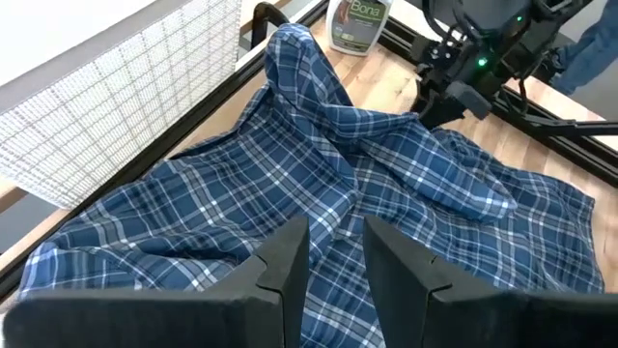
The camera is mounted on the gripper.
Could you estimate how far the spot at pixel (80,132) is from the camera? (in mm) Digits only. 319
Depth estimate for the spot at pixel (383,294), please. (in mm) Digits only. 86
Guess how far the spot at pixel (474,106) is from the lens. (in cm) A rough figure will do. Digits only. 39
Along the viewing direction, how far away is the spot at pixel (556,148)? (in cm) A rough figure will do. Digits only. 62
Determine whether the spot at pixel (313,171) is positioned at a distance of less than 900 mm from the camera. Yes.
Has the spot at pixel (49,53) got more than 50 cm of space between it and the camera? No.
